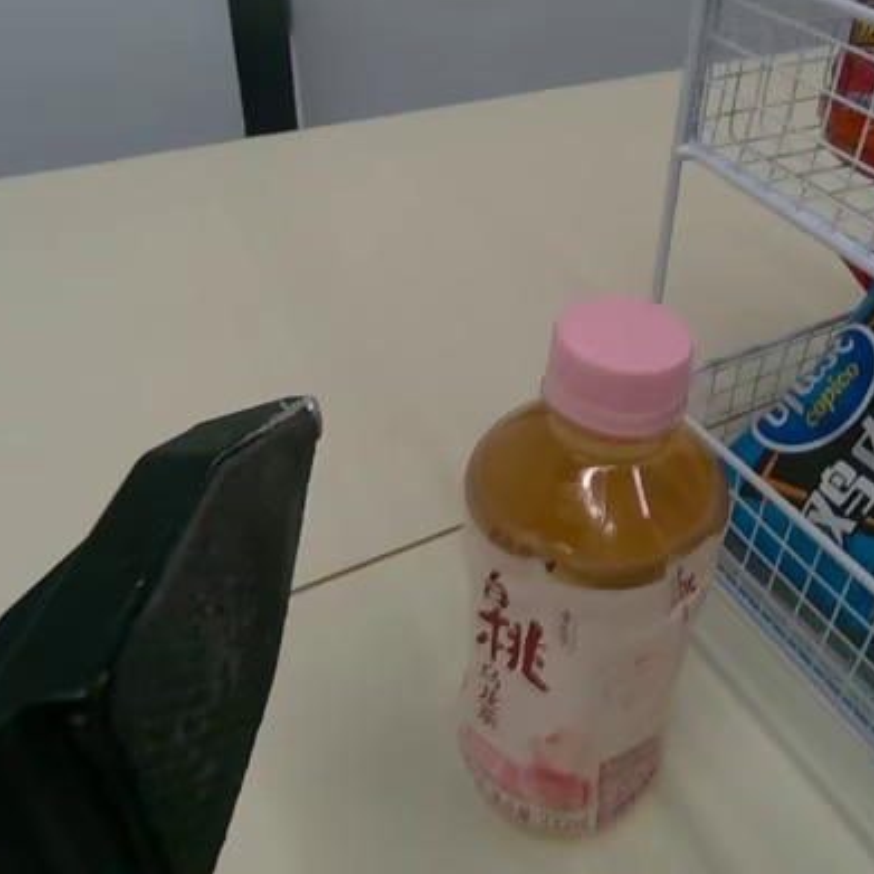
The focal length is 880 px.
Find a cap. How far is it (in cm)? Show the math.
Pixel: (622, 352)
Edges: (551, 352), (689, 381)
Apparent size = √((689 - 551)² + (381 - 352)²) = 141 px
Physical size ≈ 2.8 cm
Depth = focal length × physical size / apparent size = 880 × 2.8 / 141 = 17.5 cm
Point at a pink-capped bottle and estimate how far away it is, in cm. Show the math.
Pixel: (597, 501)
Edges: (467, 561), (712, 571)
Apparent size = √((712 - 467)² + (571 - 561)²) = 245 px
Physical size ≈ 5.6 cm
Depth = focal length × physical size / apparent size = 880 × 5.6 / 245 = 20.1 cm
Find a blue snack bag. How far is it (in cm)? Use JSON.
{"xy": [841, 445], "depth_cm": 27.6}
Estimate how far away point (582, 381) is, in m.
0.17
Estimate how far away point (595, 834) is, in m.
0.25
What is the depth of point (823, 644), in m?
0.29
